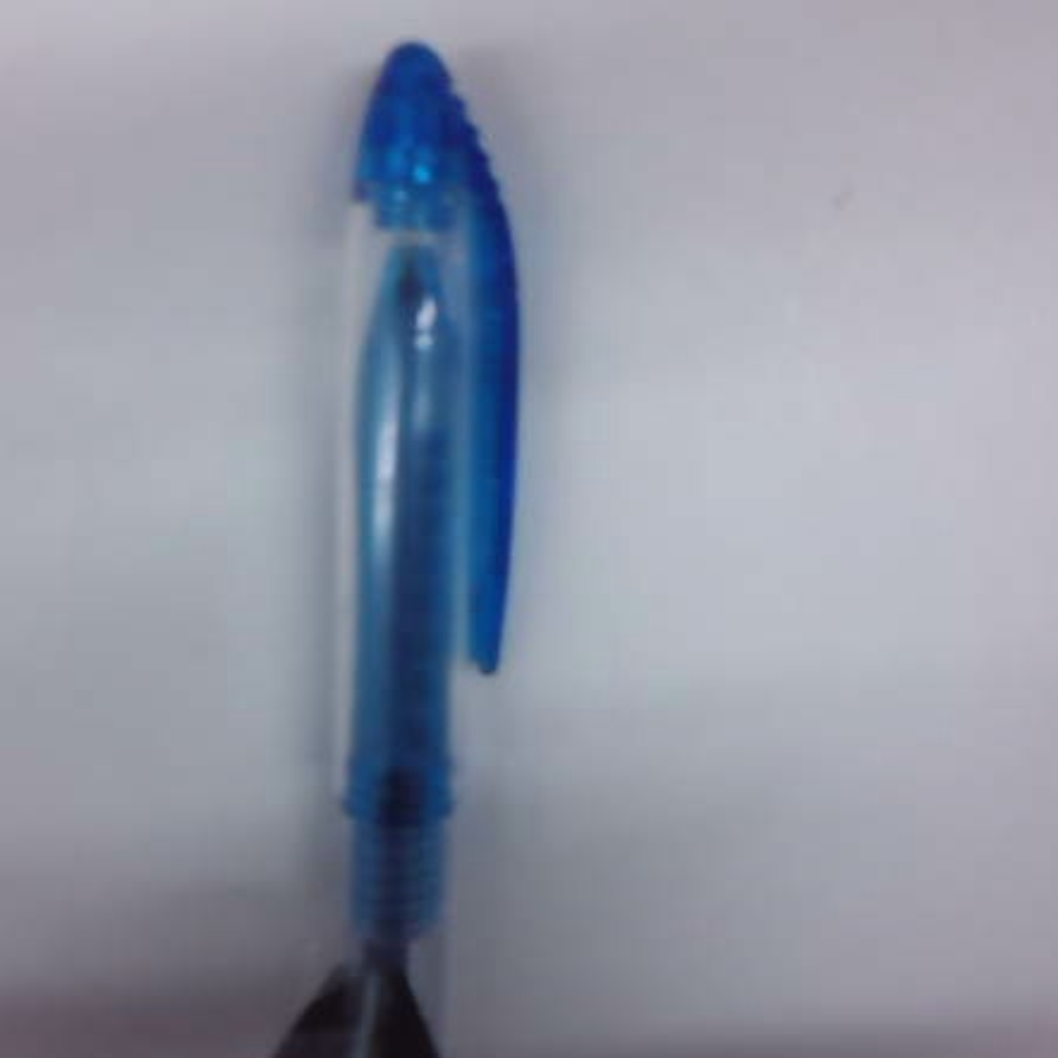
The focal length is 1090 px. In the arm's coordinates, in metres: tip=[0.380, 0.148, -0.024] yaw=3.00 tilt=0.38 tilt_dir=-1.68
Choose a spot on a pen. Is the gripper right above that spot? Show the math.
Pen: at (403, 479)
Going straight down, the gripper lands at: (393, 888)
Error right in the image ≈ 0.002 m
Error up in the image ≈ 0.044 m
Image right, in the arm's axes = (cos(yaw), sin(yaw)) = (cos(3.00), sin(3.00)) = (-0.990, 0.141)
Image up, in the arm's axes = (-sin(yaw), cos(yaw)) = (-0.141, -0.990)
Move = error right × image right + error up × image up = 0.002 × (-0.990, 0.141) + 0.044 × (-0.141, -0.990) = (-0.008, -0.043) m
Target = tip + move = (0.380, 0.148) + (-0.008, -0.043) = (0.372, 0.105) m
Length of the move = √((-0.008)² + (-0.043)²) = 0.044 m
Lined up (within 0.02 m)? 0.044 ≥ 0.02, so no
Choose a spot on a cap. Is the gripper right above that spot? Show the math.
Cap: at (422, 360)
Going straight down, the gripper lands at: (393, 888)
Error right in the image ≈ 0.003 m
Error up in the image ≈ 0.055 m
Image right, in the arm's axes = (cos(yaw), sin(yaw)) = (cos(3.00), sin(3.00)) = (-0.990, 0.141)
Image up, in the arm's axes = (-sin(yaw), cos(yaw)) = (-0.141, -0.990)
Move = error right × image right + error up × image up = 0.003 × (-0.990, 0.141) + 0.055 × (-0.141, -0.990) = (-0.011, -0.054) m
Target = tip + move = (0.380, 0.148) + (-0.011, -0.054) = (0.369, 0.094) m
Length of the move = √((-0.011)² + (-0.054)²) = 0.055 m
Lined up (within 0.02 m)? 0.055 ≥ 0.02, so no
